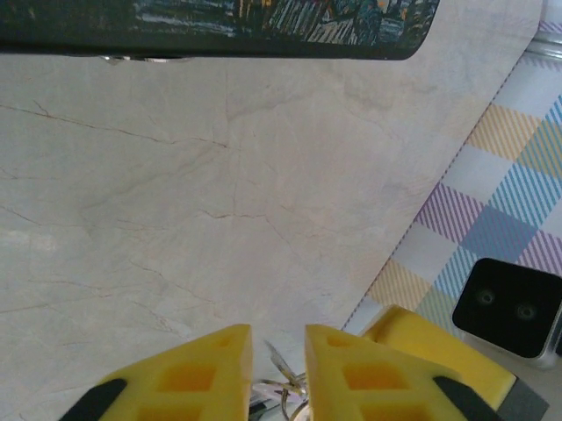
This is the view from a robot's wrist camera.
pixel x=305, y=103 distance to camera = 245 mm
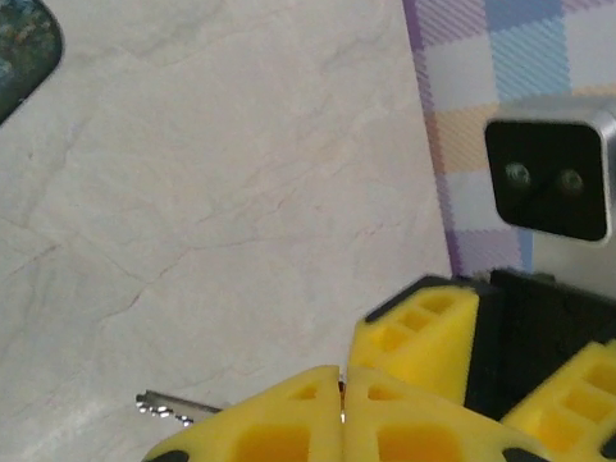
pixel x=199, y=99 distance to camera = 324 mm
